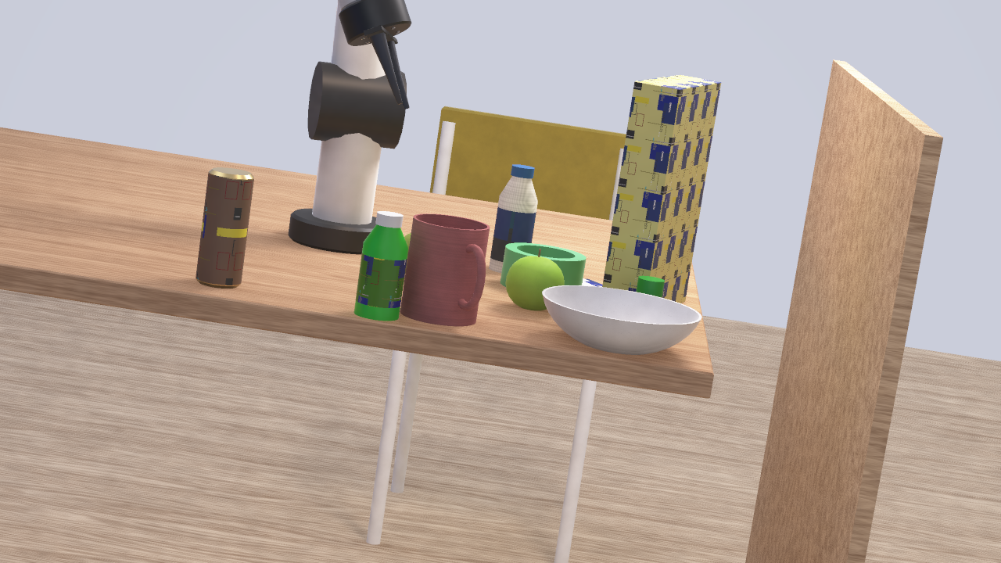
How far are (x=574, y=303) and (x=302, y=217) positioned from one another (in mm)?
459

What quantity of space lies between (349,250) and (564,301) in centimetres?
39.0

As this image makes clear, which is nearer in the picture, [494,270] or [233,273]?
[233,273]

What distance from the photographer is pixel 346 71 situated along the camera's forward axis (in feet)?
9.207

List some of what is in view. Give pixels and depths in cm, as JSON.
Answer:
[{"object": "can", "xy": [224, 227], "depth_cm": 247.5}, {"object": "box", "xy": [661, 183], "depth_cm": 261.5}]

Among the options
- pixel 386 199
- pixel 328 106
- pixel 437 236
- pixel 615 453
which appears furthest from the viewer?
pixel 615 453

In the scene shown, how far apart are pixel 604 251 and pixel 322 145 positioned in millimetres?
499

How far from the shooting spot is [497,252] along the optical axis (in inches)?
111.88

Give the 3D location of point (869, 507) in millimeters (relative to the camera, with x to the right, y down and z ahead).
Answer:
(417, 255, 2436)

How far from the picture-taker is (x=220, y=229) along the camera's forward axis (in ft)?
8.120

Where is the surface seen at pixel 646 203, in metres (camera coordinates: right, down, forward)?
(0.178, -0.095, 2.625)

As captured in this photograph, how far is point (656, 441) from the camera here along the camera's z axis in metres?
5.475

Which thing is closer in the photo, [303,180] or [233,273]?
[233,273]

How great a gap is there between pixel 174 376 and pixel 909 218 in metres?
3.305

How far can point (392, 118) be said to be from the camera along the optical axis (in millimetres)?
2807

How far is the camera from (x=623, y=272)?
264.6cm

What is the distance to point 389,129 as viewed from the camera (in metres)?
2.812

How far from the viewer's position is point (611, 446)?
535.7 centimetres
